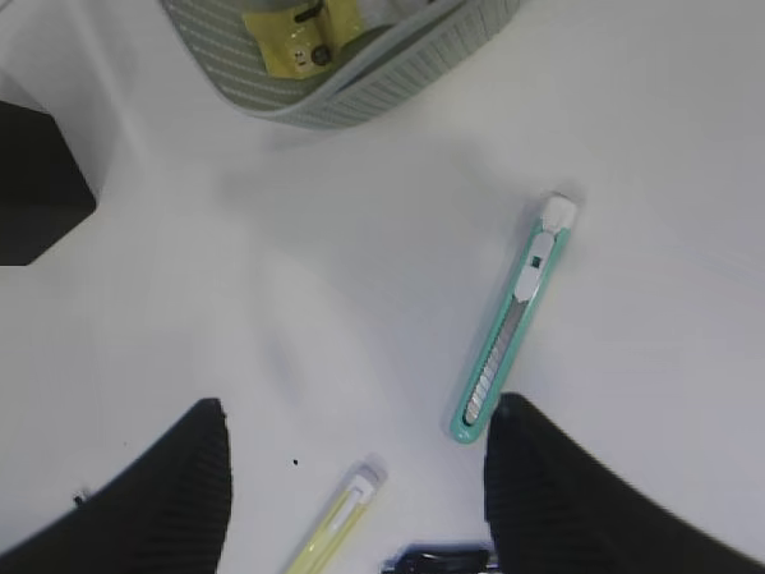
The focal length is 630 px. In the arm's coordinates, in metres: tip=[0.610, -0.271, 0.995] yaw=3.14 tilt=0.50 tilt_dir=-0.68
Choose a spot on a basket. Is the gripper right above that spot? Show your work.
Basket: at (397, 60)
Spot straight below the gripper: (503, 292)
Error right in the picture ≈ -0.036 m
Error up in the picture ≈ 0.098 m
Picture right, in the arm's axes = (cos(yaw), sin(yaw)) = (cos(3.14), sin(3.14)) = (-1.000, 0.002)
Picture up, in the arm's axes = (-sin(yaw), cos(yaw)) = (-0.002, -1.000)
Move = error right × picture right + error up × picture up = -0.036 × (-1.000, 0.002) + 0.098 × (-0.002, -1.000) = (0.036, -0.098) m
Goal = tip + move = (0.610, -0.271) + (0.036, -0.098) = (0.646, -0.369) m
Distance to move = √(0.036² + (-0.098)²) = 0.104 m
Lined up (within 0.02 m)? 0.104 ≥ 0.02, so no
